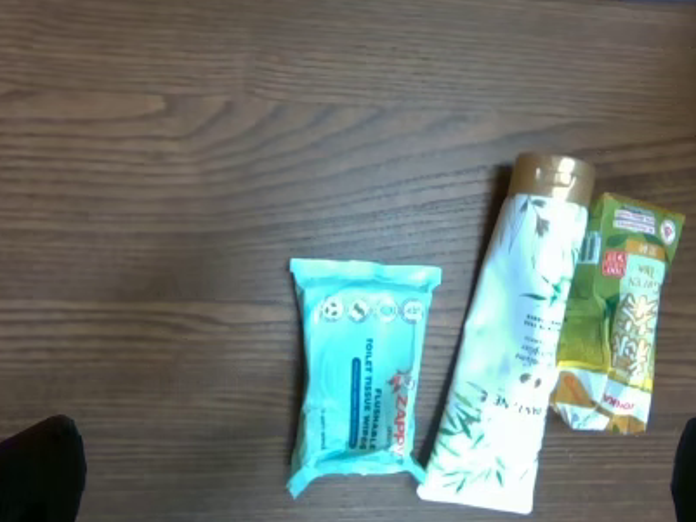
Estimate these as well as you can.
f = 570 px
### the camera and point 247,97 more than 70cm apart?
No.

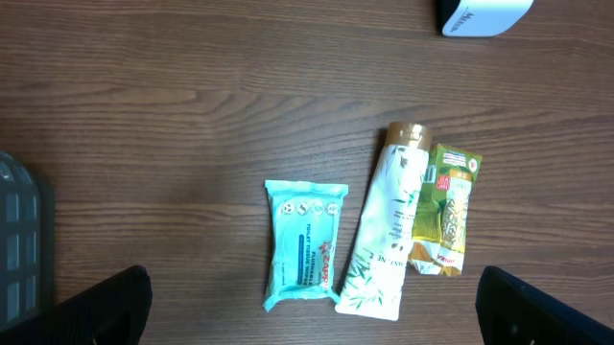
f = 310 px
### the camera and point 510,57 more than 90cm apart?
No.

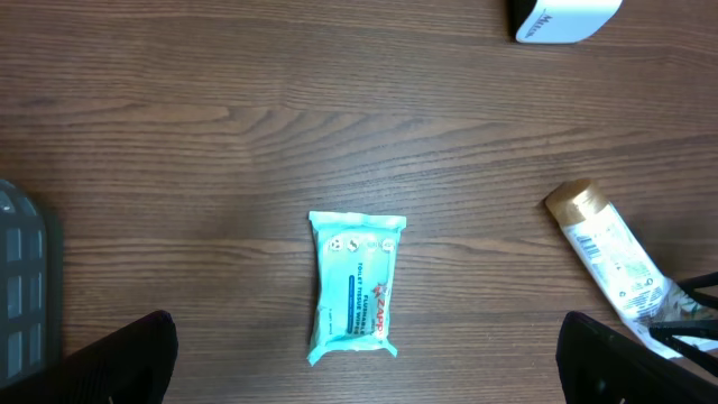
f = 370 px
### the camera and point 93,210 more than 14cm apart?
Yes.

